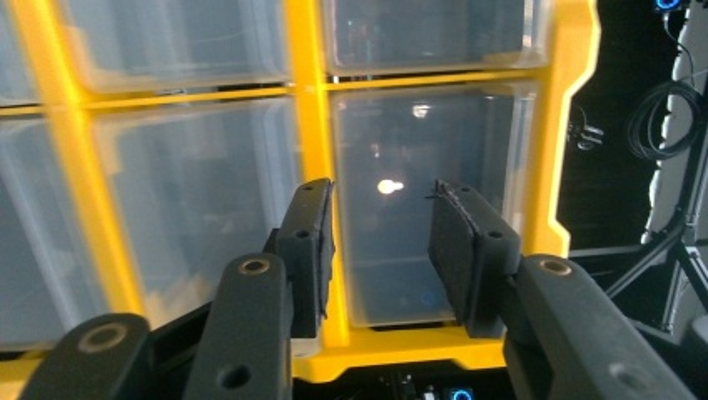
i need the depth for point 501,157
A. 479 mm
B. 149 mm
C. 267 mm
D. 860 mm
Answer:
B. 149 mm
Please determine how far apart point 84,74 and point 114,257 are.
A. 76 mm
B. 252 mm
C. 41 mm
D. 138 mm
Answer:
A. 76 mm
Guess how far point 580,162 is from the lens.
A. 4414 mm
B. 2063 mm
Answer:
B. 2063 mm
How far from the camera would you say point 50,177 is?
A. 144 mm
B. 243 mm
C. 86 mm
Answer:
A. 144 mm
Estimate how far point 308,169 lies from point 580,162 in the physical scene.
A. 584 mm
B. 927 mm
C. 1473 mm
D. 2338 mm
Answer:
D. 2338 mm
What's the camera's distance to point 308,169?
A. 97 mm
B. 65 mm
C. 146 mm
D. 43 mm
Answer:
C. 146 mm
